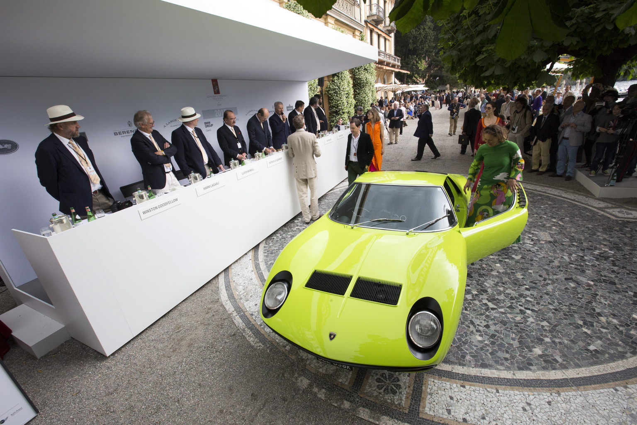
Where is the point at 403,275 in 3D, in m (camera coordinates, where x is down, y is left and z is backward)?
(0.53, -0.71, -2.28)

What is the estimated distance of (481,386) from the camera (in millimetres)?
2221

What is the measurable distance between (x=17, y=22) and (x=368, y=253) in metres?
3.92

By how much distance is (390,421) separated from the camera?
203 cm

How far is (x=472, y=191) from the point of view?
4168mm

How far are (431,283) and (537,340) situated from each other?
1.38 meters

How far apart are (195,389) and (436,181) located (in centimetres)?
330

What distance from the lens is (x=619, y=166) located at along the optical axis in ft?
18.3

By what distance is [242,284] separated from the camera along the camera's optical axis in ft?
12.6

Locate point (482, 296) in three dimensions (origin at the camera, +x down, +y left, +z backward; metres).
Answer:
(0.98, -1.93, -3.21)

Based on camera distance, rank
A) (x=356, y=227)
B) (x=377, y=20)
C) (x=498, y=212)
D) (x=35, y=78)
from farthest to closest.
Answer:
1. (x=377, y=20)
2. (x=35, y=78)
3. (x=498, y=212)
4. (x=356, y=227)

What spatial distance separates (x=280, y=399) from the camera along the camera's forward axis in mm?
2254

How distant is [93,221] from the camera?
266cm

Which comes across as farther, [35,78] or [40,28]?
[35,78]

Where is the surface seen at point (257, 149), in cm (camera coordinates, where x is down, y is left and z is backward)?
(-141, 137, -614)

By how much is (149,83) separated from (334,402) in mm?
7262

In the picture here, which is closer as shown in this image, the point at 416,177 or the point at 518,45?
the point at 518,45

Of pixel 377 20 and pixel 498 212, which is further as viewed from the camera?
pixel 377 20

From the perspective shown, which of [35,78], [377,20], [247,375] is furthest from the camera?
[377,20]

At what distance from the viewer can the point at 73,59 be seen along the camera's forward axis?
3998mm

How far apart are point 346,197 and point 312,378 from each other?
2.01 m

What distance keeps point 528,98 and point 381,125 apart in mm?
14696

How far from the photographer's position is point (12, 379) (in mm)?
2180
